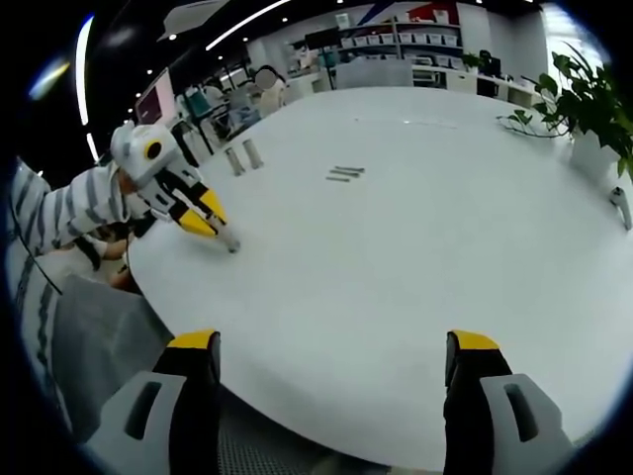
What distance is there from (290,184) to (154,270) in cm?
29.2

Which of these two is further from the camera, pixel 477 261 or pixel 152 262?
pixel 152 262

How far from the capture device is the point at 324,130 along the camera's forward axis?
468mm

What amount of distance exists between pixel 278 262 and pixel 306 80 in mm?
3614

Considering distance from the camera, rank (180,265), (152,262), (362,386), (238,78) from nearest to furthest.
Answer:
(362,386), (180,265), (152,262), (238,78)

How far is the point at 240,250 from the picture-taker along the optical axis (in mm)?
254

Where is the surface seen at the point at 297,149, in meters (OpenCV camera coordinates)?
(-0.064, -0.199, 0.421)

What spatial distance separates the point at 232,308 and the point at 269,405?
0.357 ft

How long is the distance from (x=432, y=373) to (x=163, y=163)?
1.187 ft

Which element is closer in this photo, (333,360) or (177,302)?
(333,360)

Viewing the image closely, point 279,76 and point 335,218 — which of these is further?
point 279,76

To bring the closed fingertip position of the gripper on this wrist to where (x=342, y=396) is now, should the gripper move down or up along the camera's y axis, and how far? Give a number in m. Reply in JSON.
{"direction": "down", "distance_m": 0.054}

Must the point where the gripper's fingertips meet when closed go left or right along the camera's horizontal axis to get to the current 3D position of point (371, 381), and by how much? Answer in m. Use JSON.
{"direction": "right", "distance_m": 0.029}

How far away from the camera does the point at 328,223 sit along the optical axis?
0.814 ft

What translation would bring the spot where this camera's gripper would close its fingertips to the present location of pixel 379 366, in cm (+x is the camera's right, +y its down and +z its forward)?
(3.6, 3.3, 1.0)

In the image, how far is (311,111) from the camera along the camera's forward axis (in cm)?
65.1

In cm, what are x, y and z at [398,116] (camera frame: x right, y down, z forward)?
(18.5, -32.7, 45.4)

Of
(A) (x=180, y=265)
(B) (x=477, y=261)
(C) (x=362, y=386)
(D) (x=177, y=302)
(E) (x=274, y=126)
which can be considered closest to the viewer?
(C) (x=362, y=386)

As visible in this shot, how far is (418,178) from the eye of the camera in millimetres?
266

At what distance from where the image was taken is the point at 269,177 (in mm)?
365

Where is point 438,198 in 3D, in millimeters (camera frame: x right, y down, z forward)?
(140, -54, 232)

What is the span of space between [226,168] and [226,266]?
0.340 meters

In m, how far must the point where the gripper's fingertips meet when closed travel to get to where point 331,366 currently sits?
0.040

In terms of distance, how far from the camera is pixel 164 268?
0.275 m

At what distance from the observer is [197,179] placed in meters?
0.227

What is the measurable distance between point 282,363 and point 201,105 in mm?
2038

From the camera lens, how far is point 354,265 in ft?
0.661
